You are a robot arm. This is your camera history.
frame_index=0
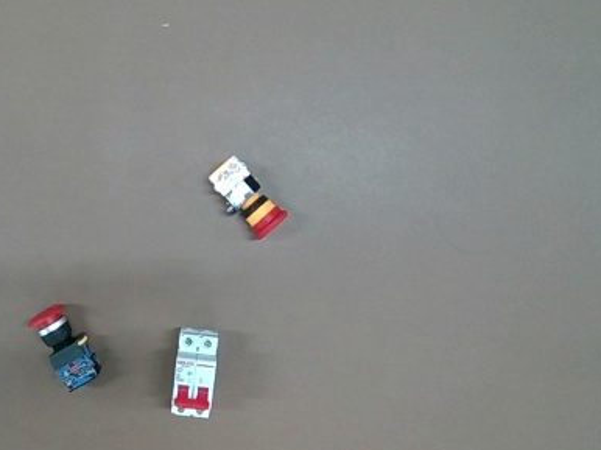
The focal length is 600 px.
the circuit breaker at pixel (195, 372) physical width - 1.4 inches
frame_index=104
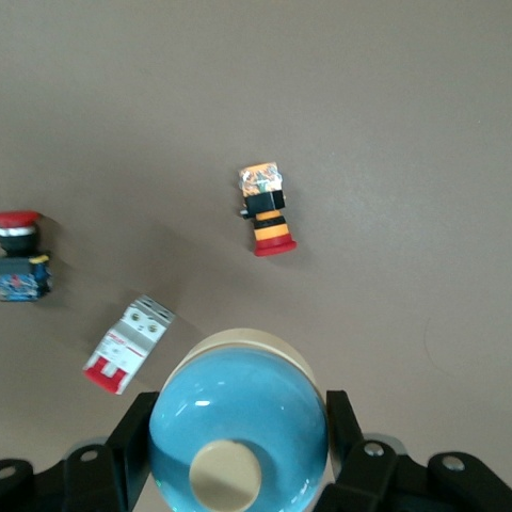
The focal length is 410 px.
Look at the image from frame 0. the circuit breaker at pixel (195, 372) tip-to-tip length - 3.0 inches
